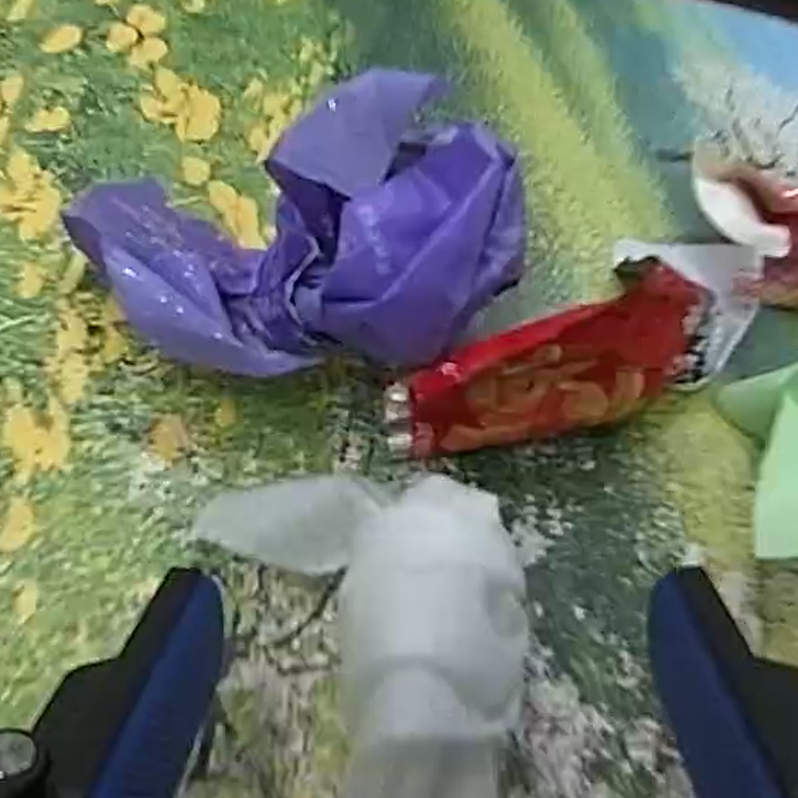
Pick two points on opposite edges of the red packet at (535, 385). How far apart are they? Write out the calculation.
Physical span ≈ 7.0 cm
Endpoints: (398, 448), (706, 309)
Span in pixels = √((706 - 398)² + (448 - 309)²) = 338 px
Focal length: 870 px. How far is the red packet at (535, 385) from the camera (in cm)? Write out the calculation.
Distance = focal length × physical span / span in pixels = 870 × 7.0 / 338 = 18.0 cm
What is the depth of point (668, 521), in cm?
17.5
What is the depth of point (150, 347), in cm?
17.3
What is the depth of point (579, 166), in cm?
25.1
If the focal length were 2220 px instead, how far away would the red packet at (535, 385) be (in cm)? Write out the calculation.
Distance = focal length × physical span / span in pixels = 2220 × 7.0 / 338 = 46.0 cm
